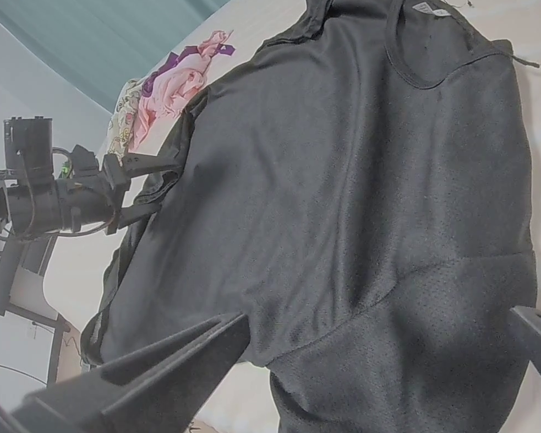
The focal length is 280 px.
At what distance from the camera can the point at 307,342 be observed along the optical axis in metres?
0.16

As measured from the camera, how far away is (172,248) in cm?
35.4

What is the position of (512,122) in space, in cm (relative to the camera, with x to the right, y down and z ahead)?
(12.1, -4.7, 10.5)

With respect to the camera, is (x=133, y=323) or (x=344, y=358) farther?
(x=133, y=323)

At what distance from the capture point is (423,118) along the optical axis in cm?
16.2

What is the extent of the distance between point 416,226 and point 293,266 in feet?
0.30

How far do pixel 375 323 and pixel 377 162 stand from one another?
0.328 ft

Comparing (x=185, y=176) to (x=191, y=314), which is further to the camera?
(x=185, y=176)

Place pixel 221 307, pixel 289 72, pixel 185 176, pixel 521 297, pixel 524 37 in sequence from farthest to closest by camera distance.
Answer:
pixel 185 176, pixel 289 72, pixel 221 307, pixel 524 37, pixel 521 297

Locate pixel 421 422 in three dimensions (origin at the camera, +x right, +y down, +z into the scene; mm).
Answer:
(54, 89, 96)

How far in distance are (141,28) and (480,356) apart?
246.3 cm

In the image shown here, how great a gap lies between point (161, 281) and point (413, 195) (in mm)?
301

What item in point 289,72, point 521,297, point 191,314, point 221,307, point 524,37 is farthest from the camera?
point 289,72

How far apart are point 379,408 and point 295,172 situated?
17.9 centimetres

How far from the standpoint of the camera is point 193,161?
1.370ft

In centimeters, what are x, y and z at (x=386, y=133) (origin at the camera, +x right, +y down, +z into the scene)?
(7.8, -5.7, 17.9)

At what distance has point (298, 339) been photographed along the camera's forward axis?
16.2 centimetres

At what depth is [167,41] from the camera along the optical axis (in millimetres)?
1902

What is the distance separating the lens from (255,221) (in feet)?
0.83

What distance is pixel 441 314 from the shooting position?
0.314 feet

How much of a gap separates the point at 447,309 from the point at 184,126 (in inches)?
18.97

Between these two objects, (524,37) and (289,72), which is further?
(289,72)

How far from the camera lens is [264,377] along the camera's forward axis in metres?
0.19
